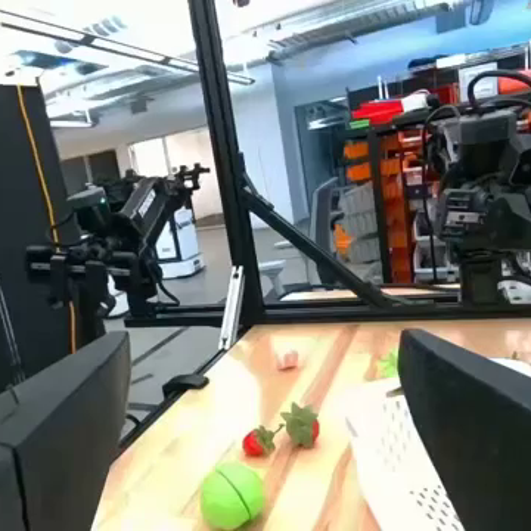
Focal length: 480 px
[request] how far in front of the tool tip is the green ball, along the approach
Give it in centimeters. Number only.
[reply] 18.3
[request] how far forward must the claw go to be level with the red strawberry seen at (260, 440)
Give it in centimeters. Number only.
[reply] 27.2
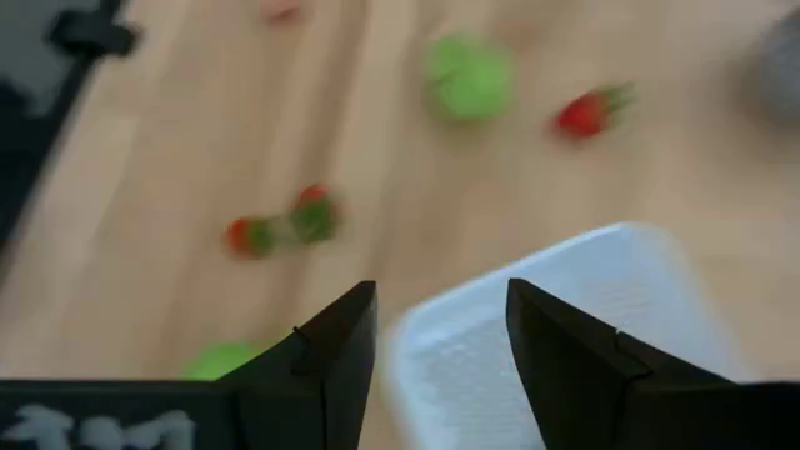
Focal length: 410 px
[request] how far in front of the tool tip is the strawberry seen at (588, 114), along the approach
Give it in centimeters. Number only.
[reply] 21.2
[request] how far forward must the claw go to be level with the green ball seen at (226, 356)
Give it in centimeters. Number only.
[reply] 8.9
